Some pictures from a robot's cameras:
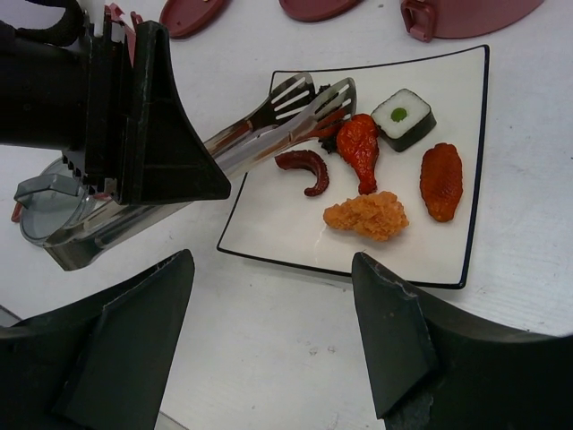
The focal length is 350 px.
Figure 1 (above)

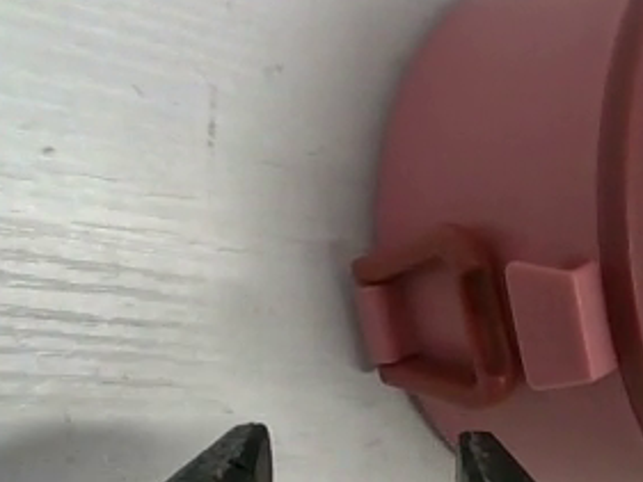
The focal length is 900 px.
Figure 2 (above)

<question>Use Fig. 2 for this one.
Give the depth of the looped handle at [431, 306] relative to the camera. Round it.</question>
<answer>8 in</answer>
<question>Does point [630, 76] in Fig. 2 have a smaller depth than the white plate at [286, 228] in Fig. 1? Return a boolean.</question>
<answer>true</answer>
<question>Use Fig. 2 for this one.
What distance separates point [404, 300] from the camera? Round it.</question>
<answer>8 in</answer>
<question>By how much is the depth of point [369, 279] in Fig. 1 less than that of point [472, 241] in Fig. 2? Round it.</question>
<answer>2 in</answer>
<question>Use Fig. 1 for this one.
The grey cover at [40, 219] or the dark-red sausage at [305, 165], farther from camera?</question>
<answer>the grey cover</answer>
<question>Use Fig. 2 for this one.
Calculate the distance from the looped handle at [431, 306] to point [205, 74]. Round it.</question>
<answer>3 in</answer>
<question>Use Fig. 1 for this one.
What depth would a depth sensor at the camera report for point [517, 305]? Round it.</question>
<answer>10 in</answer>
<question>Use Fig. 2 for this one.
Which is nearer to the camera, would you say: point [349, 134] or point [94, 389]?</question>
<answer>point [94, 389]</answer>
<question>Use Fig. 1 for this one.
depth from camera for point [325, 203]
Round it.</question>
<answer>13 in</answer>
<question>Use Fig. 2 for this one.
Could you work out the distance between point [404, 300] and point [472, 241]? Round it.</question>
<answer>1 in</answer>
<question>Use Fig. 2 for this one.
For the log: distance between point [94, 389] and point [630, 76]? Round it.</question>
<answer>4 in</answer>
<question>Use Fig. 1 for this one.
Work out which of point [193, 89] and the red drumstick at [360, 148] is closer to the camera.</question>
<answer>the red drumstick at [360, 148]</answer>
